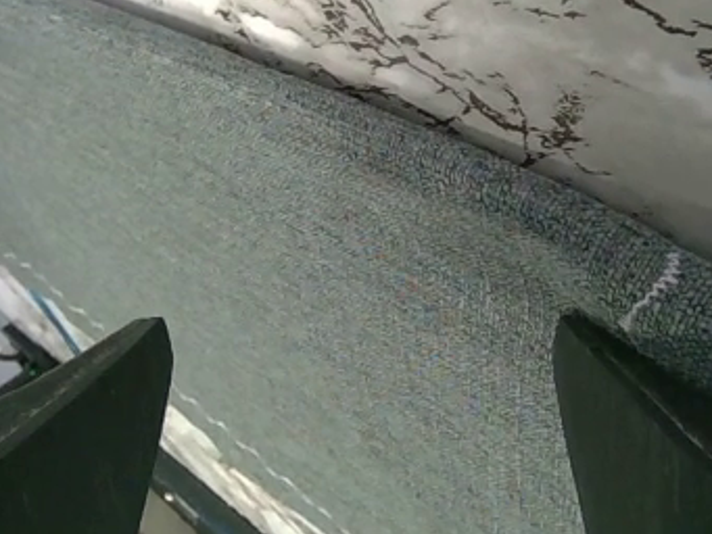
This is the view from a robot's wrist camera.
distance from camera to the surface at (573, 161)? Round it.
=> ~12 centimeters.
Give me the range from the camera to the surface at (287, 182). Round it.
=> ~19 centimeters.
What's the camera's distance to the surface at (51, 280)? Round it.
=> ~49 centimeters.
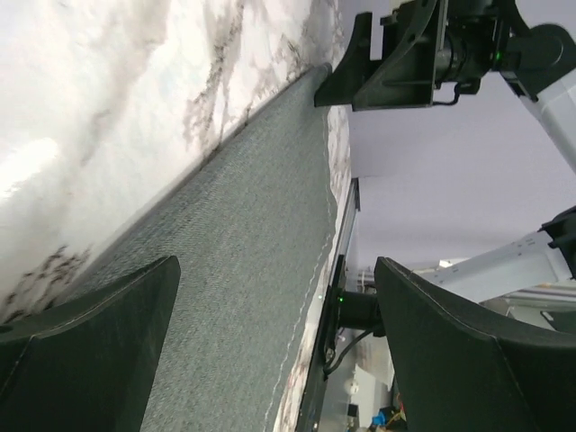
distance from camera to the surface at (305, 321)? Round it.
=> ~42 centimeters.
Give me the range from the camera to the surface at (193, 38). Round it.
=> ~17 centimeters.
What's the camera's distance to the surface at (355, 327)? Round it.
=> ~58 centimeters.
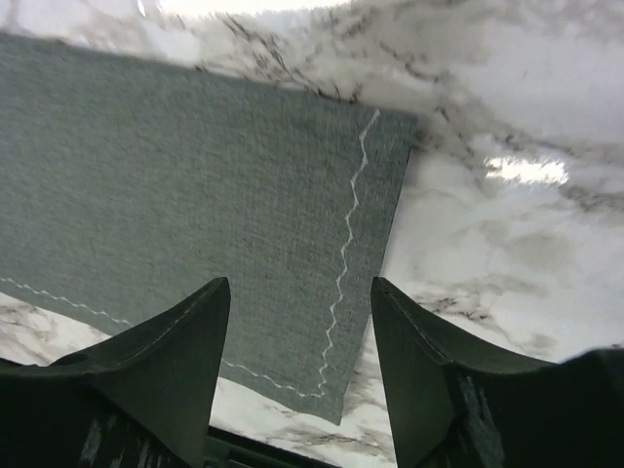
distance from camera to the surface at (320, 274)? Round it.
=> ~24 centimeters.
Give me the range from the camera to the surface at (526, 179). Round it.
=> ~17 centimeters.
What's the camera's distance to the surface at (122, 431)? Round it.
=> ~7 centimeters.
